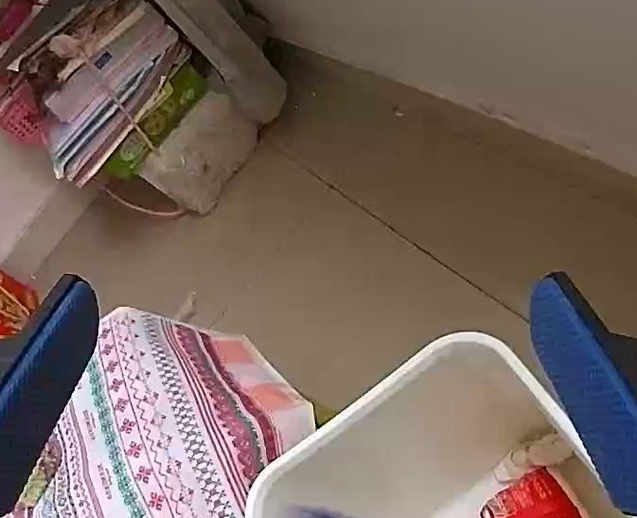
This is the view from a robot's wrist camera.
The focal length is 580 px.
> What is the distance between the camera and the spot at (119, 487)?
roughly 469 mm
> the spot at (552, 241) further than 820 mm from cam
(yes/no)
no
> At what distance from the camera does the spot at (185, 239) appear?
roughly 1064 mm
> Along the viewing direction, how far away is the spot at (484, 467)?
roughly 487 mm
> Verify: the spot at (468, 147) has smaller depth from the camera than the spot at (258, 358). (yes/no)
no
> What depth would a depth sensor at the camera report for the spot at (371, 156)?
roughly 867 mm
